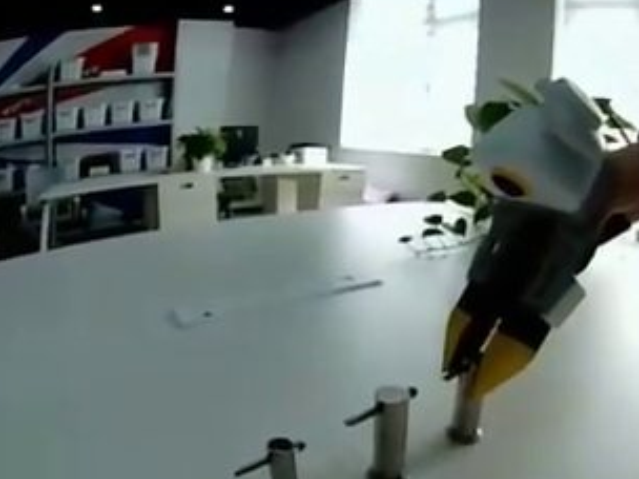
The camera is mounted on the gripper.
- what is distance of point (211, 192) to the camera
Roughly is fine.
- Approximately 303cm.
- Depth-wise, point (551, 24) or point (22, 225): which comes first?
- Point (551, 24).
- Give me the range from the camera to point (499, 467). Roughly is fine.
- Approximately 25cm.
- I need to know: is point (253, 28) nearer the camera than point (91, 236) is? Return a boolean.
- False
